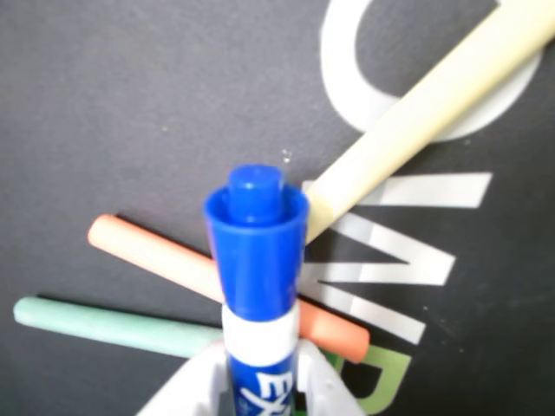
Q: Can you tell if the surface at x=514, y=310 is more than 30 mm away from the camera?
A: Yes.
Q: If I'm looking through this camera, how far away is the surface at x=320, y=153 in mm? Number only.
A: 68
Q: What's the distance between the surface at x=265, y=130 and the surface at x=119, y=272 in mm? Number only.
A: 67
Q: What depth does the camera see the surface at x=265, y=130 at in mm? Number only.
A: 69
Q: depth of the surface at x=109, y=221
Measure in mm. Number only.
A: 81
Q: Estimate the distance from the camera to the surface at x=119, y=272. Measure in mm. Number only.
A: 97
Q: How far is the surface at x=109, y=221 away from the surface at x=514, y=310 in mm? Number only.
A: 106
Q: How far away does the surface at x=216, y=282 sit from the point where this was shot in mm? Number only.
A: 80
